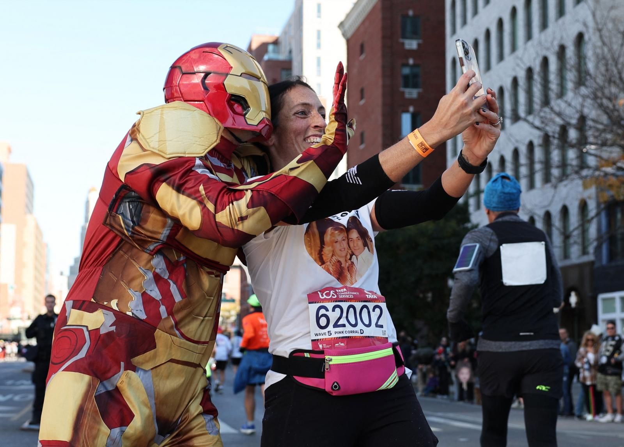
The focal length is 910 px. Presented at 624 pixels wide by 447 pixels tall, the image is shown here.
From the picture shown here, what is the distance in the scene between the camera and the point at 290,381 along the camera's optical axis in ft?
9.80

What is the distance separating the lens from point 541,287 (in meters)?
5.43

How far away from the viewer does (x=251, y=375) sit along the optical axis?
12.3 metres

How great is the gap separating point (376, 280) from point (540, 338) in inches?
96.8

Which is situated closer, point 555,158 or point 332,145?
point 332,145

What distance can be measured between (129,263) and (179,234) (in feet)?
0.55

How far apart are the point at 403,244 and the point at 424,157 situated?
33724 mm

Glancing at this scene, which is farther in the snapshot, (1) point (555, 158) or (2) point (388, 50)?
(2) point (388, 50)

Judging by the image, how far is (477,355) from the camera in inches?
224

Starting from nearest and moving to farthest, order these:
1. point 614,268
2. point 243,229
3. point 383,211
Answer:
point 243,229
point 383,211
point 614,268

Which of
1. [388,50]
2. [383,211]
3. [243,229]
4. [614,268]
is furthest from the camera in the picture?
[388,50]

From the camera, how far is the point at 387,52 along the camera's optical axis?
188ft

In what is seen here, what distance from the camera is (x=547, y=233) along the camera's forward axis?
3650 centimetres

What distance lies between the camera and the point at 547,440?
193 inches

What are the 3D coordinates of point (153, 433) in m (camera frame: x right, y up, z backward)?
(-0.46, -0.60, -2.62)

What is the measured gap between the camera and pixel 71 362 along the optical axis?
2539 mm

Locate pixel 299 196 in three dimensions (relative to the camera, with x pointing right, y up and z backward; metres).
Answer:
(-0.03, 0.07, -2.54)

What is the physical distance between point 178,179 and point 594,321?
1328 inches

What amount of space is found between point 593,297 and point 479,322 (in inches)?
196

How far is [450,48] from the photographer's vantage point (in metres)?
48.9

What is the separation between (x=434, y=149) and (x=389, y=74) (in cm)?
5556

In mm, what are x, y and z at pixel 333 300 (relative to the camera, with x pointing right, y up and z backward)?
(69, -248, -2941)

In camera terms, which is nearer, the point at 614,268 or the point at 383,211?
the point at 383,211
